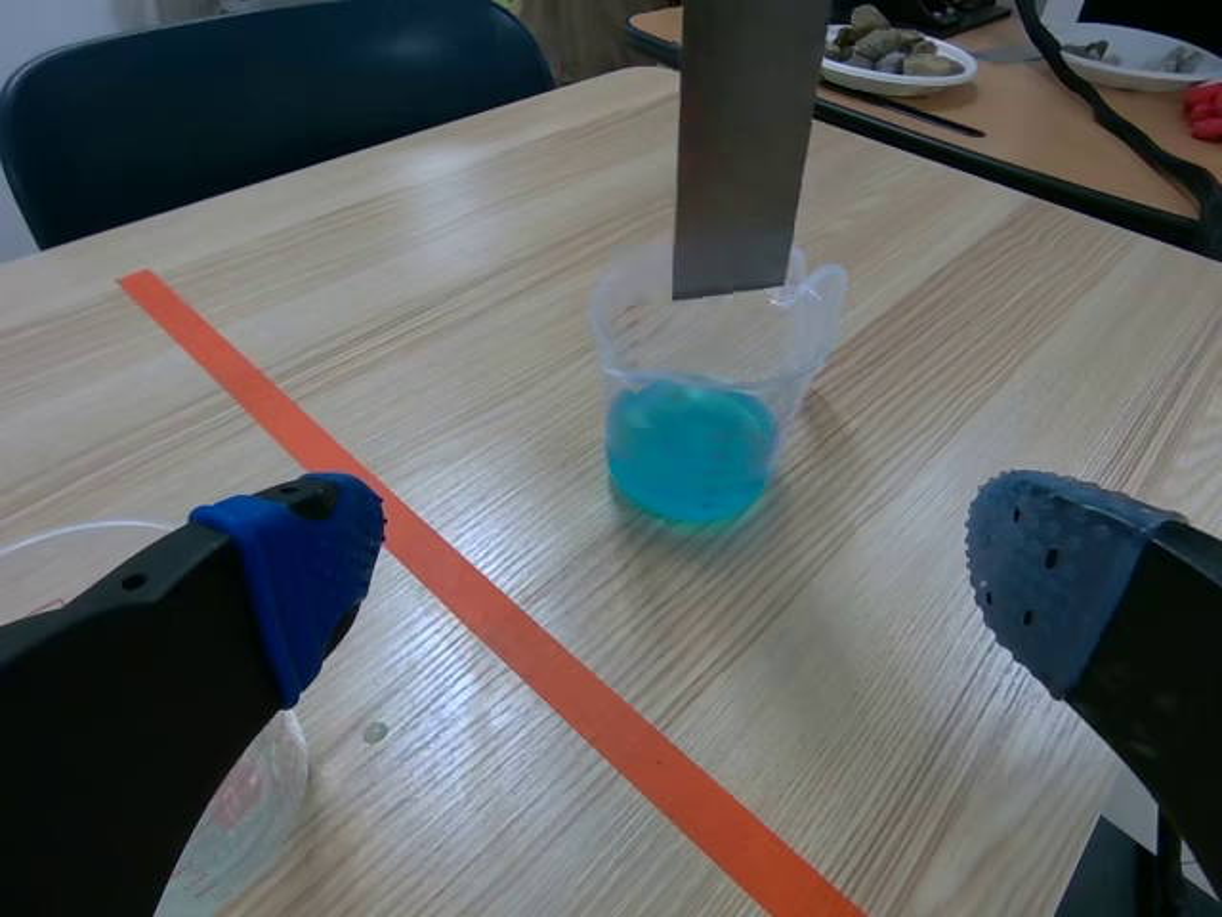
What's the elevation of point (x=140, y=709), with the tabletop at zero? 7.2 inches
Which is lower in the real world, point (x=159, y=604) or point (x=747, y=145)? point (x=747, y=145)
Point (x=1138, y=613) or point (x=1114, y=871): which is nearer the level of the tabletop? point (x=1114, y=871)
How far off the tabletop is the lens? 9.8 inches
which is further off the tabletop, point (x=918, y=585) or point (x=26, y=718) point (x=26, y=718)
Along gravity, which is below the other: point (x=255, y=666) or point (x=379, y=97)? point (x=379, y=97)
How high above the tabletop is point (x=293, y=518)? 7.1 inches
